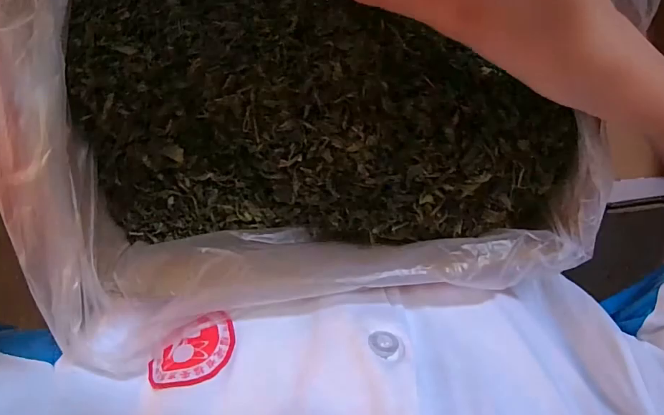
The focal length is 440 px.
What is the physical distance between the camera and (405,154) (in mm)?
192

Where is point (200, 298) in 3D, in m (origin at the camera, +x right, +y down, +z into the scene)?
(-0.059, 0.041, 0.189)

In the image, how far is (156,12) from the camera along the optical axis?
199 millimetres

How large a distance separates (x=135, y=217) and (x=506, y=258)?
0.202 metres

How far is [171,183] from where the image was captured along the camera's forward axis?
0.223 m

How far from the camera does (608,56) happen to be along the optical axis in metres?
0.126

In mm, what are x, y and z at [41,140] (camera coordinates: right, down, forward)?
(-124, -31, 158)

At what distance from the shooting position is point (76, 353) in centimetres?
17.6

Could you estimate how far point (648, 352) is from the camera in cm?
18.2

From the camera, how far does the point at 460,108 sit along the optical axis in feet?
0.636

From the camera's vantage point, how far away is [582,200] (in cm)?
20.0

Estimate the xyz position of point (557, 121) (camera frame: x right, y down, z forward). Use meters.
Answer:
(0.112, -0.044, 0.195)

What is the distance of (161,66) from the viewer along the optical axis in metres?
0.201
